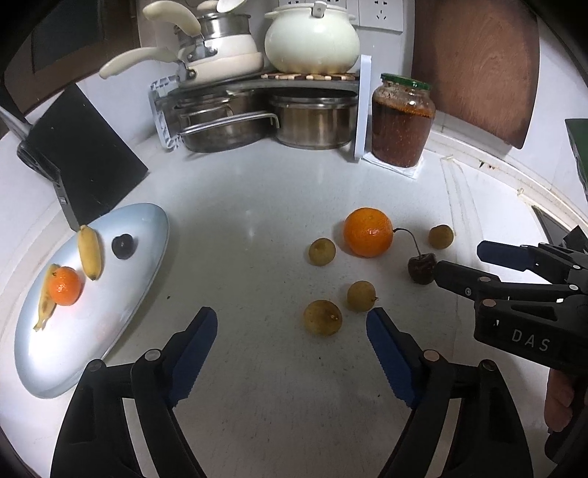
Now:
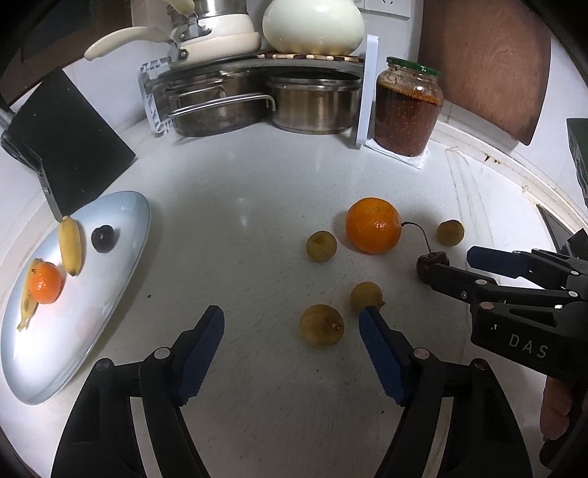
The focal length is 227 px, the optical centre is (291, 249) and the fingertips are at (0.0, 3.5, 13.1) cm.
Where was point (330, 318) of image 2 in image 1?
[330, 311]
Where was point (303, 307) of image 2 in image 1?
[306, 303]
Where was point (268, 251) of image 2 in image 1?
[274, 257]
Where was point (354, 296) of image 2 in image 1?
[351, 294]
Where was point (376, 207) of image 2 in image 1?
[370, 216]
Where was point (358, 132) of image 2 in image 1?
[356, 147]
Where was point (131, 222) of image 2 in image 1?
[151, 232]
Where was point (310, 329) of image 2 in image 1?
[312, 320]
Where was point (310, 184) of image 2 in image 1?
[312, 196]
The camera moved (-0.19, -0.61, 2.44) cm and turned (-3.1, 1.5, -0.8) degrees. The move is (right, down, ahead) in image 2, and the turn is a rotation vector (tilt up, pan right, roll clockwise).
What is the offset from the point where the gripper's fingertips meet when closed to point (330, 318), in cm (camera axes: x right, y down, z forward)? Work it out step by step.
In image 1: (330, 311)
Lens distortion: small
Corrected for the turn = (330, 311) rotated by (3.1, -1.5, 0.8) degrees = (323, 298)
Shift in y = 298 - 318 = -20 px
Pixels from centre = 298 - 249 = 49 px
Depth = (focal length · move down - pixels from centre · move ahead) / shift = (227 · (-0.61) - 49 · 2.44) / (-20) = (-138.47 - 119.56) / (-20) = -258.03 / (-20) = 12.9 cm
Right of the camera ≈ 2.3 cm
Down from the camera ≈ 4.1 cm
From the fingertips = (right, down, depth) - fingertips = (2.3, 4.1, 12.9) - (0.0, 3.5, 13.1) = (2.3, 0.6, -0.2) cm
Would closing now pinch that exact spot? maybe
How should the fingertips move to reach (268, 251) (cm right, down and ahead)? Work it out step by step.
In image 1: (274, 257)
Lens distortion: small
Corrected for the turn = (274, 257) rotated by (3.1, -1.5, 0.8) degrees = (268, 244)
Shift in y = 244 - 251 = -7 px, too small to triangulate
Depth ≈ 18.4 cm
Right of the camera = (x - centre x) · depth / focal length = (268 - 291) · 18.4 / 227 = -1.9 cm
Down from the camera = (y - centre y) · depth / focal length = (251 - 249) · 18.4 / 227 = 0.2 cm
From the fingertips = (right, down, depth) - fingertips = (-1.9, 0.2, 18.4) - (0.0, 3.5, 13.1) = (-1.9, -3.3, 5.3) cm
Would closing now pinch that exact spot? no
